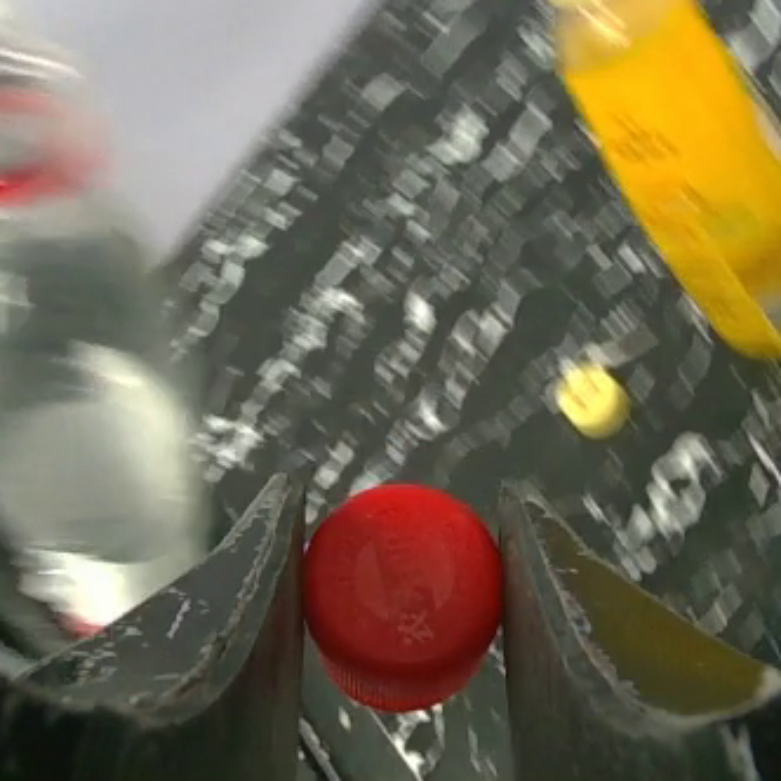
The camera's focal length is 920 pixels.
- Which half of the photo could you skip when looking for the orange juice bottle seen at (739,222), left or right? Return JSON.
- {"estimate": "left"}
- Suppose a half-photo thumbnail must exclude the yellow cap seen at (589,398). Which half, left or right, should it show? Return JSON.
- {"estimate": "left"}
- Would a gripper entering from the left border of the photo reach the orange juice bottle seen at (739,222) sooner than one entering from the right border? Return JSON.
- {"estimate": "no"}
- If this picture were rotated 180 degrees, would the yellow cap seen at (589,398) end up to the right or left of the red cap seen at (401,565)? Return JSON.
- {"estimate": "left"}
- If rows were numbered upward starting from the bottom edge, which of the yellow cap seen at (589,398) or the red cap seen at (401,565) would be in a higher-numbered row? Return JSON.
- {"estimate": "the yellow cap"}
